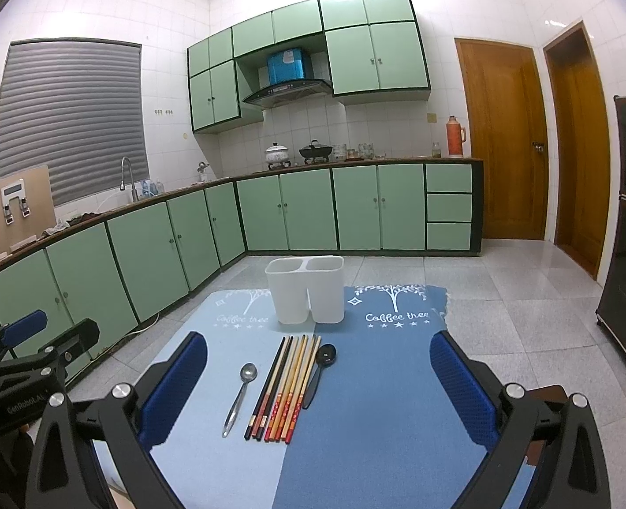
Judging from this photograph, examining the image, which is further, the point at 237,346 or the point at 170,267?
the point at 170,267

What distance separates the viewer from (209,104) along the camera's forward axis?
7.482 ft

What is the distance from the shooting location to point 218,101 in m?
2.24

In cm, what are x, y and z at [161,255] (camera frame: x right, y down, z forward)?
(-101.4, 0.4, 160.9)

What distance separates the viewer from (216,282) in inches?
82.72

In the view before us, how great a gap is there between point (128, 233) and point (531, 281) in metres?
2.65

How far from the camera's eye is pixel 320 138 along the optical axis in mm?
2503

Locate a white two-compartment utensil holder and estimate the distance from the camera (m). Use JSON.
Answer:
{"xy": [305, 289], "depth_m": 0.526}

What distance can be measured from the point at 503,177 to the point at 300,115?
209.4 cm

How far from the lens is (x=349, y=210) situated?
2.15m

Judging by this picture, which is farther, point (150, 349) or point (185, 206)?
point (185, 206)

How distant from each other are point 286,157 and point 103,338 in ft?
6.91

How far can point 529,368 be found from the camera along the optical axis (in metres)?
0.80

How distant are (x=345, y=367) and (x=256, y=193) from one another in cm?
216.5

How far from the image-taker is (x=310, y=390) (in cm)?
37.0

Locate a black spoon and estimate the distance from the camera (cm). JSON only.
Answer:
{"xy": [326, 354], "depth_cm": 43.6}

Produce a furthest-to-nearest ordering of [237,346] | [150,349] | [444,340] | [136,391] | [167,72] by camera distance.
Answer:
[167,72] > [150,349] > [237,346] > [444,340] > [136,391]

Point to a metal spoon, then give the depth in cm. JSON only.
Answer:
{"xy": [240, 394], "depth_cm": 36.7}

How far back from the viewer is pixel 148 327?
1502 millimetres

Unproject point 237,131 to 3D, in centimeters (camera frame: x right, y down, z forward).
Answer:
(-85.6, -139.6, 275.8)

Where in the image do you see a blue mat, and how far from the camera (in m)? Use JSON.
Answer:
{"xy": [384, 411], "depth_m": 0.316}
